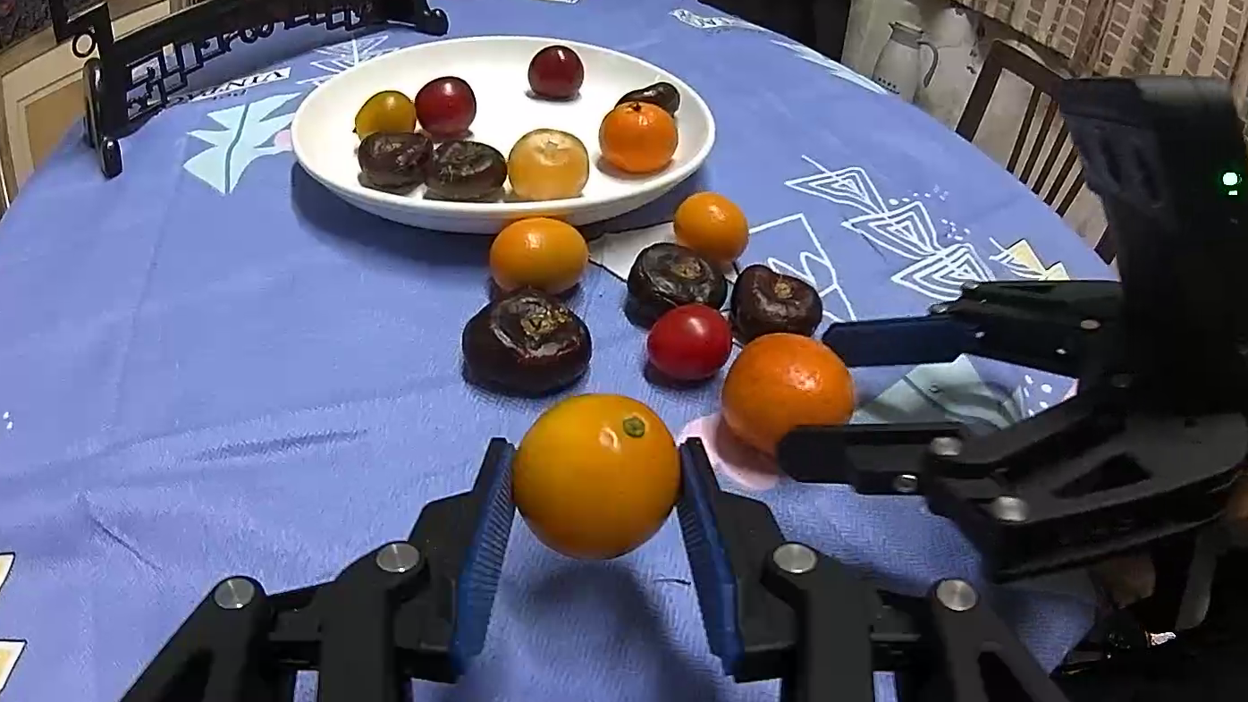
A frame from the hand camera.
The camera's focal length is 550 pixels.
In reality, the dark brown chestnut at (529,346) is 4.6 cm wide.
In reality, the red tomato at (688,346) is 3.1 cm wide.
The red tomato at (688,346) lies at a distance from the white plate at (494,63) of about 31.4 cm.
